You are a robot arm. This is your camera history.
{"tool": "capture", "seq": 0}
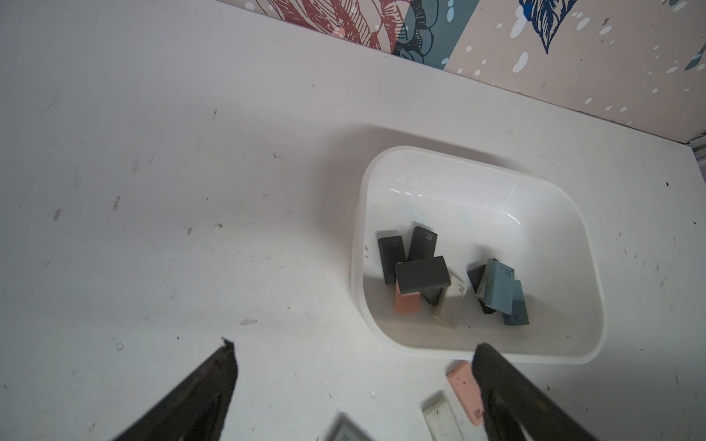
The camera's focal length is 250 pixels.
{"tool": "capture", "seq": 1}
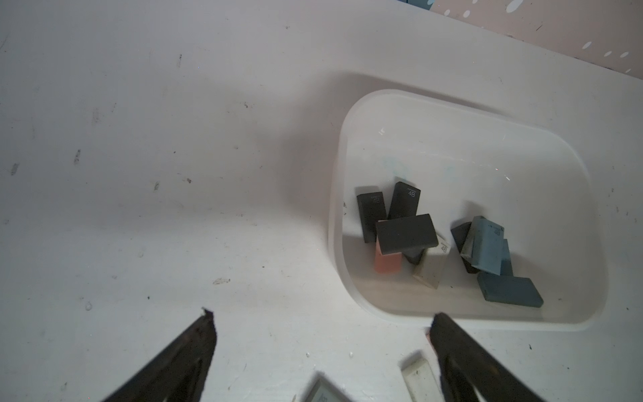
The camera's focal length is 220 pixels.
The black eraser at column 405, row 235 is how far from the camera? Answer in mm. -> 183 mm
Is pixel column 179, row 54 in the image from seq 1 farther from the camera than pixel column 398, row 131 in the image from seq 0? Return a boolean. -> false
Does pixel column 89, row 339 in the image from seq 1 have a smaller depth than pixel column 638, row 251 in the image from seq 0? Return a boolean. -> true
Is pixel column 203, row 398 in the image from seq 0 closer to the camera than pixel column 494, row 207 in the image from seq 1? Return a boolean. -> true
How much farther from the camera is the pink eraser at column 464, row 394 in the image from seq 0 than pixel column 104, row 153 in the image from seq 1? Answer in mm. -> 45 mm
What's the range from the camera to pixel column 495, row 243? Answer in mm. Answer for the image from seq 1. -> 213 mm
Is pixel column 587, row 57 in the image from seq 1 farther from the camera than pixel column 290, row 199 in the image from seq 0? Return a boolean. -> true
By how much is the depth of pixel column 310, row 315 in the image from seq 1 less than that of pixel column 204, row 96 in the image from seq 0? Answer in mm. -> 66 mm
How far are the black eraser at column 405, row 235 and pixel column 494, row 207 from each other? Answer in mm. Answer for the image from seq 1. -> 151 mm
